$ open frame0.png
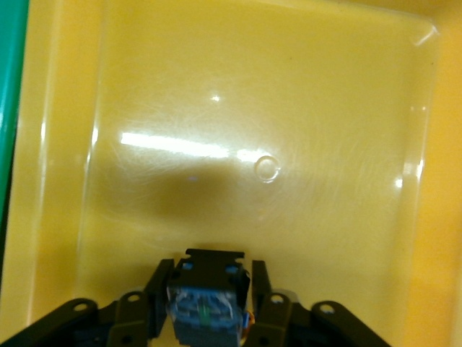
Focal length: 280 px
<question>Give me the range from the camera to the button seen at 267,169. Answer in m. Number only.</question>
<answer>0.178</answer>
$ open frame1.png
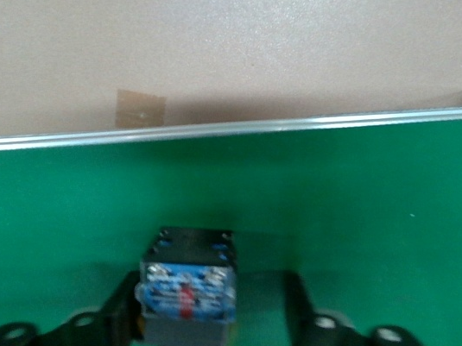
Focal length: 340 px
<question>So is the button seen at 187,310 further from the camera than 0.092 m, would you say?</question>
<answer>Yes</answer>
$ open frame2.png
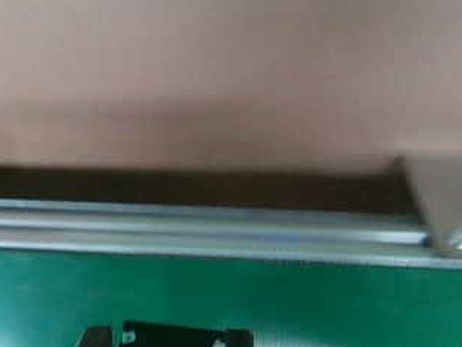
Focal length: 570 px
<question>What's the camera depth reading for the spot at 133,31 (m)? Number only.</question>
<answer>0.229</answer>
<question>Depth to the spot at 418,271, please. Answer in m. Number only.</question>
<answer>0.190</answer>
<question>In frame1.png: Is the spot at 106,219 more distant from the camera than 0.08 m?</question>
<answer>Yes</answer>
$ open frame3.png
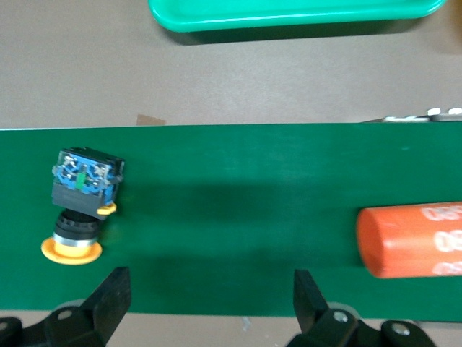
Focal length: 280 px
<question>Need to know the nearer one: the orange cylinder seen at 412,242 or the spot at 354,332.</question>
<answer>spot at 354,332</answer>
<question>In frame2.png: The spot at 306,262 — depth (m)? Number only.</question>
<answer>0.193</answer>
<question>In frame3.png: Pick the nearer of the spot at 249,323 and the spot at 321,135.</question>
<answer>spot at 321,135</answer>
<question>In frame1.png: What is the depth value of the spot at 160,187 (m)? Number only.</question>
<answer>0.137</answer>
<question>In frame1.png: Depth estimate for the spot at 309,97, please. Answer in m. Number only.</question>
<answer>0.189</answer>
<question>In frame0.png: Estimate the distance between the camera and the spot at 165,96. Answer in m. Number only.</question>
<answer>0.169</answer>
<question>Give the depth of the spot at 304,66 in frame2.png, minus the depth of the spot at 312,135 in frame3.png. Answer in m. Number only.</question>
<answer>0.030</answer>
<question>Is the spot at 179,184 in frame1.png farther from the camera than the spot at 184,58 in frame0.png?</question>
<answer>No</answer>
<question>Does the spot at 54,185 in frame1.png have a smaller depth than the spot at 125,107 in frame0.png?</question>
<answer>Yes</answer>
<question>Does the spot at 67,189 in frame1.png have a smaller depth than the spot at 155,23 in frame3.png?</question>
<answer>Yes</answer>
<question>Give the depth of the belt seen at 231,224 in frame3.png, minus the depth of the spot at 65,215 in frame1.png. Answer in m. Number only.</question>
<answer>0.066</answer>
